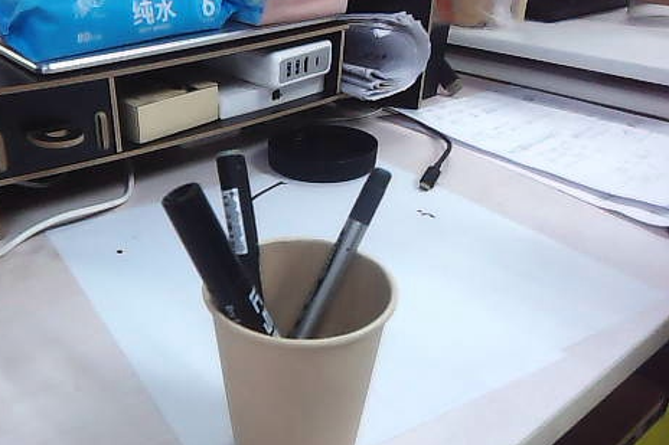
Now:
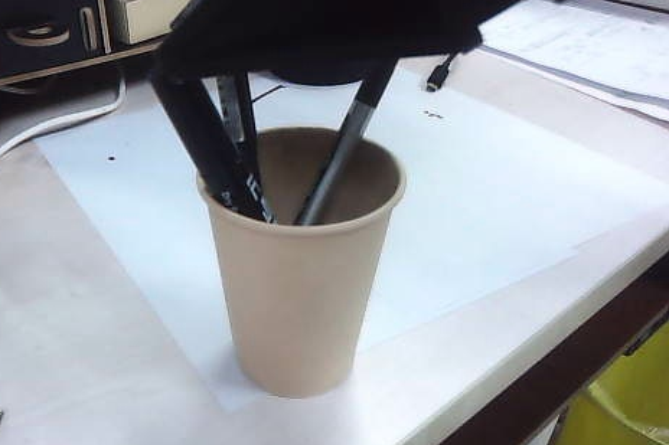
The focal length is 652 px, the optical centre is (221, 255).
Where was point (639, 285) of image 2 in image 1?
[628, 387]
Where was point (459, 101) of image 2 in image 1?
[450, 201]
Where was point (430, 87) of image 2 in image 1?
[422, 186]
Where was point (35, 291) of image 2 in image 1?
[43, 385]
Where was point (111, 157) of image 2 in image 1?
[119, 250]
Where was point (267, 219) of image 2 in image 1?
[268, 331]
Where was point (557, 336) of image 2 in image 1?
[549, 438]
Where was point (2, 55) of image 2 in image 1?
[20, 156]
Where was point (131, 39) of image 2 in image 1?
[141, 139]
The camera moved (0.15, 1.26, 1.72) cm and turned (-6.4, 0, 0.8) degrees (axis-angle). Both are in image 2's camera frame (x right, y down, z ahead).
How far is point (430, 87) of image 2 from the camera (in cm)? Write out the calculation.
Match in image 1: (422, 186)
Lens distortion: small
With the camera's turn undone = (422, 186) rotated by (6.4, 0, -0.8) degrees = (424, 108)
Parallax in y = 108 − 87 = 21 px
Pixels from centre = 108 − 255 = -147 px
Depth = (focal length × move down − pixels from centre × move ahead) / parallax = (652 × 1.26 − (-147) × 1.72) / 21 = (821.52 − (-252.84)) / 21 = 1074.36 / 21 = 51.2 cm
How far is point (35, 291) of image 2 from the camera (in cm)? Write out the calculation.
Match in image 1: (43, 385)
Lens distortion: small
With the camera's turn undone = (43, 385) rotated by (6.4, 0, -0.8) degrees = (47, 313)
Parallax in y = 313 − 291 = 22 px
Pixels from centre = 313 − 255 = 58 px
Depth = (focal length × move down − pixels from centre × move ahead) / parallax = (652 × 1.26 − 58 × 1.72) / 22 = (821.52 − 99.76) / 22 = 721.76 / 22 = 32.8 cm
